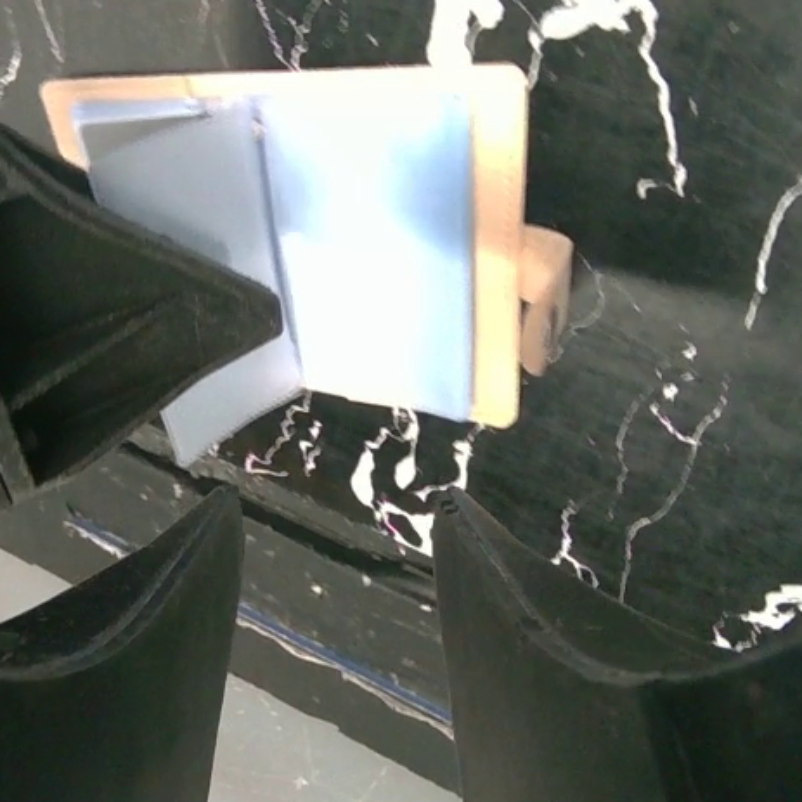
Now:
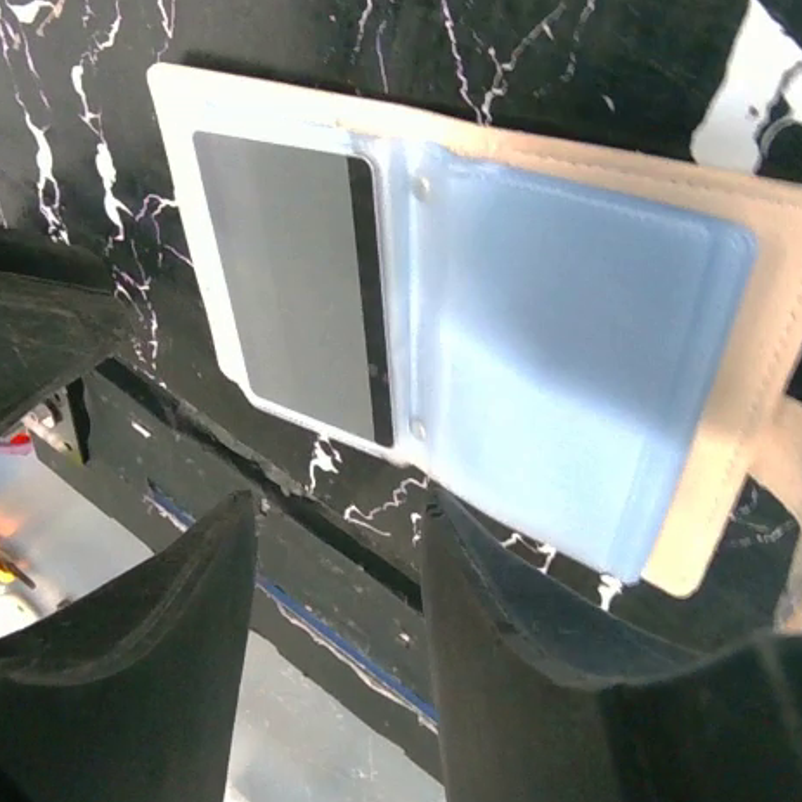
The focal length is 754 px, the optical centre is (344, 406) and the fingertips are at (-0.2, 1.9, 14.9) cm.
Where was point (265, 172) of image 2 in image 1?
[139, 146]
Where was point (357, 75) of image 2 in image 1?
[203, 60]
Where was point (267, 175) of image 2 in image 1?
[141, 149]
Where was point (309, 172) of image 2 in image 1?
[172, 137]
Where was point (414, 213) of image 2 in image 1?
[254, 152]
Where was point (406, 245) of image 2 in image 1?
[250, 177]
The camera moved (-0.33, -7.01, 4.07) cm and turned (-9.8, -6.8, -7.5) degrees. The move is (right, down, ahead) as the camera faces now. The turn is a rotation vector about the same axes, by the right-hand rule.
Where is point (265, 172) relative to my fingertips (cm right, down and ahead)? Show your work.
Match in image 1: (139, 146)
Lens distortion: small
Corrected for the turn = (139, 146) rotated by (9.8, 6.8, 7.5) degrees = (266, -21)
Disparity in y = -21 - 172 = -193 px
Pixels from centre = -21 - 406 = -427 px
Depth = (focal length * move down - pixels from centre * move ahead) / disparity = (754 * (-7.01) - (-427) * 4.07) / (-193) = (-5285.54 - (-1737.89)) / (-193) = -3547.65 / (-193) = 18.4 cm
Right of the camera = (x - centre x) * depth / focal length = (265 - 344) * 18.4 / 754 = -1.9 cm
Down from the camera = (y - centre y) * depth / focal length = (172 - 406) * 18.4 / 754 = -5.7 cm
Offset = (right, down, depth) - fingertips = (-1.9, -5.7, 18.4) - (-0.2, 1.9, 14.9) = (-1.7, -7.6, 3.5) cm
Between the fingers? no
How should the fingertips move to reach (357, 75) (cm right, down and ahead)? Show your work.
Match in image 1: (203, 60)
Lens distortion: small
Corrected for the turn = (203, 60) rotated by (9.8, 6.8, 7.5) degrees = (343, -117)
Disparity in y = -117 - 75 = -192 px
Pixels from centre = -117 - 406 = -523 px
Depth = (focal length * move down - pixels from centre * move ahead) / disparity = (754 * (-7.01) - (-523) * 4.07) / (-192) = (-5285.54 - (-2128.61)) / (-192) = -3156.93 / (-192) = 16.4 cm
Right of the camera = (x - centre x) * depth / focal length = (357 - 344) * 16.4 / 754 = 0.3 cm
Down from the camera = (y - centre y) * depth / focal length = (75 - 406) * 16.4 / 754 = -7.2 cm
Offset = (right, down, depth) - fingertips = (0.3, -7.2, 16.4) - (-0.2, 1.9, 14.9) = (0.5, -9.1, 1.5) cm
Between the fingers? no
